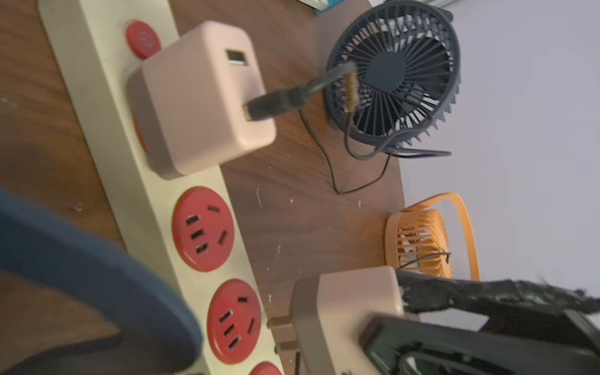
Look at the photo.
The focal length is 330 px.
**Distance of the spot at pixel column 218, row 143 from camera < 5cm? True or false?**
False.

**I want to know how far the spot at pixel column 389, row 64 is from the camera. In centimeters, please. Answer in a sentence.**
Measured from the camera, the spot at pixel column 389, row 64 is 34.2cm away.

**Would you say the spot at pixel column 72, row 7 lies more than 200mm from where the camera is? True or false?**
False.

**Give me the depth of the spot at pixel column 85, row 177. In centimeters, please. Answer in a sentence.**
The spot at pixel column 85, row 177 has a depth from the camera of 13.9cm.

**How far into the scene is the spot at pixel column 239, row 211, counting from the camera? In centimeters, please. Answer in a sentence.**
The spot at pixel column 239, row 211 lies at roughly 22.3cm from the camera.

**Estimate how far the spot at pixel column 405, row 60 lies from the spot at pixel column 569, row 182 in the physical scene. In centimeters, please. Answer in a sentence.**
The estimated distance from the spot at pixel column 405, row 60 to the spot at pixel column 569, row 182 is 39.8cm.

